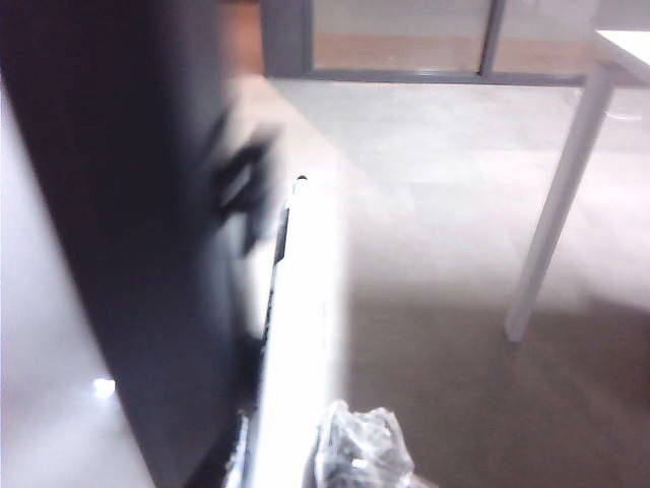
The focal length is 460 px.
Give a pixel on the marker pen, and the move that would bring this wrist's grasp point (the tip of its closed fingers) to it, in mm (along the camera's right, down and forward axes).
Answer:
(297, 304), offset (2, -24, 0)

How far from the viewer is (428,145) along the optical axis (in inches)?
83.66

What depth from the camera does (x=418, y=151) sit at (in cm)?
206.8

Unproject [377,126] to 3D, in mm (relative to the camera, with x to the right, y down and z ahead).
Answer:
(228, -569, 2267)

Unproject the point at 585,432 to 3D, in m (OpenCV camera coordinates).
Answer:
(0.579, 0.431, 1.053)

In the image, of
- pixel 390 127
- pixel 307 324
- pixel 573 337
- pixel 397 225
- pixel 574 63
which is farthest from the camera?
pixel 574 63

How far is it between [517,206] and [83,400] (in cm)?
152.4

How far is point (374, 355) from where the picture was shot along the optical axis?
120.6 centimetres

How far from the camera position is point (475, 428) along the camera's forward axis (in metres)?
1.056

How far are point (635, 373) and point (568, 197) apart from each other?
0.562m

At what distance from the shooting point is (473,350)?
1221mm

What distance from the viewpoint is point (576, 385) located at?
114.3 cm

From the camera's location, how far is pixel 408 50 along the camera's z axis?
2616mm

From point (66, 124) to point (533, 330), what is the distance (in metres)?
1.369

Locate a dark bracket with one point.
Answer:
(244, 188)

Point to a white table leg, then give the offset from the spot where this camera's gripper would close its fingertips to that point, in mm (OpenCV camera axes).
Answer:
(554, 223), offset (478, -78, 879)

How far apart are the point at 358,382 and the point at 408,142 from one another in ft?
4.313

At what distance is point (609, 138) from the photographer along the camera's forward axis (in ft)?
7.155

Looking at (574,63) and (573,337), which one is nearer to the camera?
(573,337)

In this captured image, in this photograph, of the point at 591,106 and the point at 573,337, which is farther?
the point at 573,337
